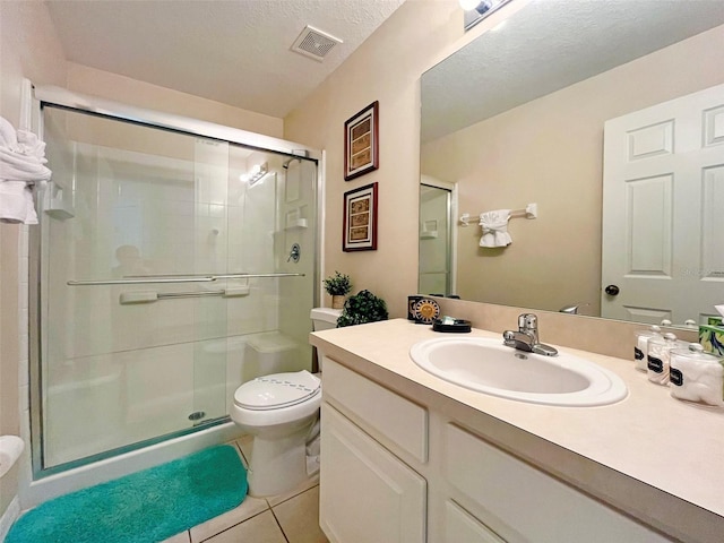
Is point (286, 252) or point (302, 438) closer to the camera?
point (302, 438)

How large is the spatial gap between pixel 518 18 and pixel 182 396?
2.54m

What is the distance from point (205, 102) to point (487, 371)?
263 cm

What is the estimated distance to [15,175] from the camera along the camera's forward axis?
0.88m

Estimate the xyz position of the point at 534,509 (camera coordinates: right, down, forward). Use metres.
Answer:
(0.26, 0.36, 0.44)

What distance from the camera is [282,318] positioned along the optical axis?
225 cm

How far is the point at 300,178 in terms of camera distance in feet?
7.02

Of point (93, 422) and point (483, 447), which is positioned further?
point (93, 422)

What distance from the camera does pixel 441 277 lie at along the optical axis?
4.12ft

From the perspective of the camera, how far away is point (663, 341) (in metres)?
0.63

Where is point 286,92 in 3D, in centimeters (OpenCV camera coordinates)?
(-56, -134, 214)

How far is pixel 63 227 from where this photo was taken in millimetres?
1483

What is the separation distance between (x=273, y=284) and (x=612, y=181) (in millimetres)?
2002

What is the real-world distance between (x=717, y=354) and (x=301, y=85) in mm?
2399

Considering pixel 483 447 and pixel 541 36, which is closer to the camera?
pixel 483 447

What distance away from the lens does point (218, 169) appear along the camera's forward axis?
1972mm

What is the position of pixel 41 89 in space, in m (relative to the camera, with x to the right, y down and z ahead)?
(-1.40, -0.79, 1.25)

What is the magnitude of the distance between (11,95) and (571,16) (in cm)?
201

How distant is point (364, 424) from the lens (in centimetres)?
78

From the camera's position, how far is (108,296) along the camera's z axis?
1730mm

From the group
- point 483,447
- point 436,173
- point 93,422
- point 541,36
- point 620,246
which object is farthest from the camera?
point 93,422

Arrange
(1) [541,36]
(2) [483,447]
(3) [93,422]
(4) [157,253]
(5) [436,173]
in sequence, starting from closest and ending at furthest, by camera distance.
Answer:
(2) [483,447], (1) [541,36], (5) [436,173], (3) [93,422], (4) [157,253]

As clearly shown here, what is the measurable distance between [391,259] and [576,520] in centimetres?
116
